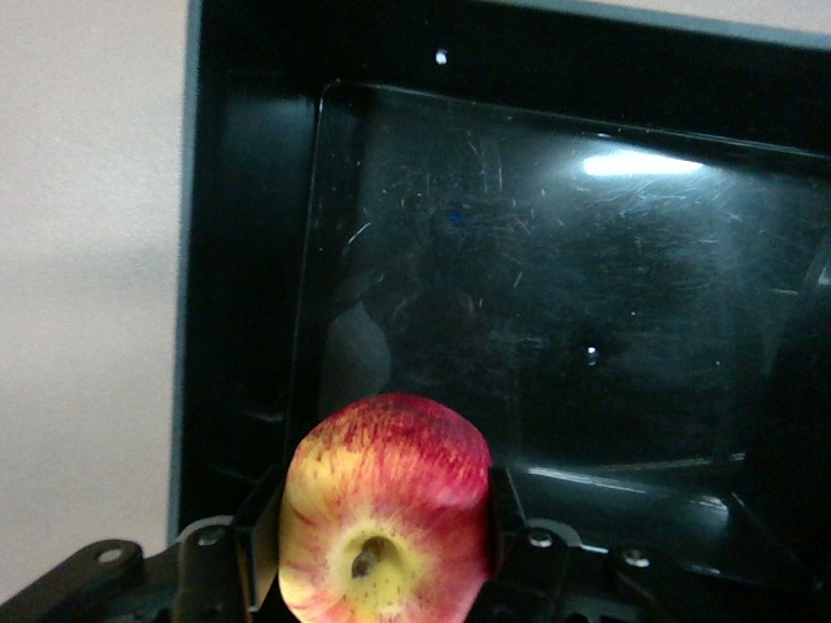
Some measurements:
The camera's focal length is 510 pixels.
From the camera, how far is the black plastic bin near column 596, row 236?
23.8 cm, roughly.
